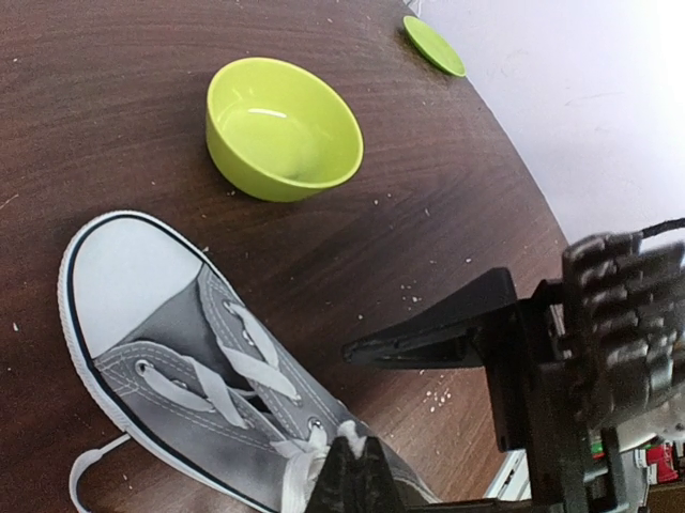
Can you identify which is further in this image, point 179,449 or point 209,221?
point 209,221

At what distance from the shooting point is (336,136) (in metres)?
0.257

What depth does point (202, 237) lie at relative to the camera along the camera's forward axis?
20.8cm

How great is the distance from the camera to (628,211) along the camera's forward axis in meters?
0.539

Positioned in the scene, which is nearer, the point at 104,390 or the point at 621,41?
the point at 104,390

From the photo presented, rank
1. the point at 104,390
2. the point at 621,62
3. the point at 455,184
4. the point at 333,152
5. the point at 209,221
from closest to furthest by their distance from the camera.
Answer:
the point at 104,390, the point at 209,221, the point at 333,152, the point at 455,184, the point at 621,62

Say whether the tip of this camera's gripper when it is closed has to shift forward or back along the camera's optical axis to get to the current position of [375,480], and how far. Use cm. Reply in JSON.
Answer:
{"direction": "back", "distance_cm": 2.3}

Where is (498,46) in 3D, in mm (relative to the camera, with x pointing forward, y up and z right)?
(588, 442, 293)

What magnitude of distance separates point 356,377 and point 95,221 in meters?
0.184

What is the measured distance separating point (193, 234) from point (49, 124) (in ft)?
0.424

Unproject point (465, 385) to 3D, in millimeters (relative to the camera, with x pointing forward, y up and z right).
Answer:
(295, -104, 100)

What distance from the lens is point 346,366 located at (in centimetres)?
23.5

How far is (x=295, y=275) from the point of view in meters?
0.238

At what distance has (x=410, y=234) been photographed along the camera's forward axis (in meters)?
0.323

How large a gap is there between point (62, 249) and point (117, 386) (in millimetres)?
88

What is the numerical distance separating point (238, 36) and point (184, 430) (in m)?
0.338

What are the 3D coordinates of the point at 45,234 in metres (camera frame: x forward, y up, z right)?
(0.149, 0.018, -0.169)

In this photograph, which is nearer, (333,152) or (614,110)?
(333,152)

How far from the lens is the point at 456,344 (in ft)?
0.535

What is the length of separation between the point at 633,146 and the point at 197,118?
685mm

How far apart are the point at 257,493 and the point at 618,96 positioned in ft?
2.444

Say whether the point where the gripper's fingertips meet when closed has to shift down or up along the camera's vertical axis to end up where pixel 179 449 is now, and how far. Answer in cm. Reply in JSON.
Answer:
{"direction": "down", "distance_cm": 2.8}

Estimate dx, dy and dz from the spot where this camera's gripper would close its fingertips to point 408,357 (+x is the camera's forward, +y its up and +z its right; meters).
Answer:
(0.070, 0.011, 0.025)

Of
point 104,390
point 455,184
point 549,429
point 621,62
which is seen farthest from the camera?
point 621,62

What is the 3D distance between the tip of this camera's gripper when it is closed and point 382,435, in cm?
15.2

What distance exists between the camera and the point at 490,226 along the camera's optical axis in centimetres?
42.5

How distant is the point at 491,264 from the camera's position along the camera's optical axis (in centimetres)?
39.4
